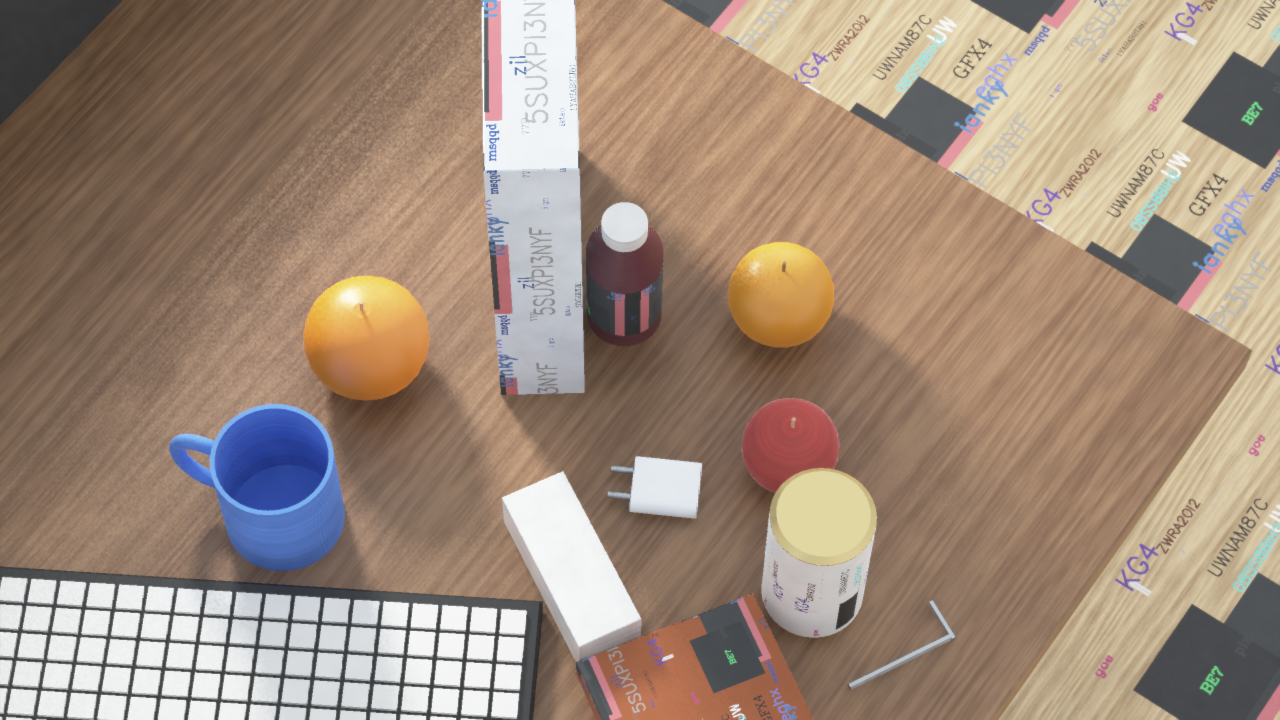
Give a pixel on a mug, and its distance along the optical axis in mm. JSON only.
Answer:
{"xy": [270, 479], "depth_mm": 1916}

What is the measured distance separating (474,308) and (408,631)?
0.25 metres

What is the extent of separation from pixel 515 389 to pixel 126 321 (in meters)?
0.27

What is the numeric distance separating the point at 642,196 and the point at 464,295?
0.479 ft

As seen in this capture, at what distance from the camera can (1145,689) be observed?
278.8 centimetres

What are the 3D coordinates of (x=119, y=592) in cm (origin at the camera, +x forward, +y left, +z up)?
(186.3, 33.5, -14.9)

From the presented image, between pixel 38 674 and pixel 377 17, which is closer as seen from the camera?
pixel 38 674

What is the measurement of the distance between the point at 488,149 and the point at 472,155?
33.5 cm

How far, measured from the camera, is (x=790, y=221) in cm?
201.8

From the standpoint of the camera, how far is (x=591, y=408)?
194.8 cm

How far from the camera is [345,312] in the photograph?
74.59 inches

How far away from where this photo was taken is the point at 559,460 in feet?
6.33

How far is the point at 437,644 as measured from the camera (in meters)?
1.85

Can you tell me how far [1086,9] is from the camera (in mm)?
3164

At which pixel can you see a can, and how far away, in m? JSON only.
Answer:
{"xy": [817, 552], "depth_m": 1.765}

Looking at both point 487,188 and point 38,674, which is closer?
point 487,188

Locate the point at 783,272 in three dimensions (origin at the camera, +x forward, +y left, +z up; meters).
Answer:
(1.922, -0.095, 0.058)

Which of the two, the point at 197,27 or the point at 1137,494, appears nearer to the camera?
the point at 1137,494

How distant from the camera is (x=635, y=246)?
6.157ft
